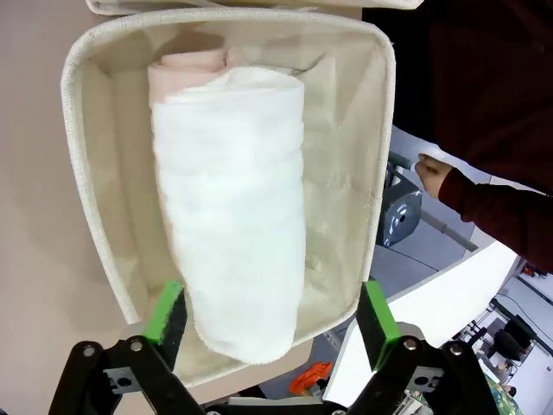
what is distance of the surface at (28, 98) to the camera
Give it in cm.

18.7 centimeters

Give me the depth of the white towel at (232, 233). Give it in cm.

19.1 centimeters

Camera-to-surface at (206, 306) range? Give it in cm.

21.7 centimeters

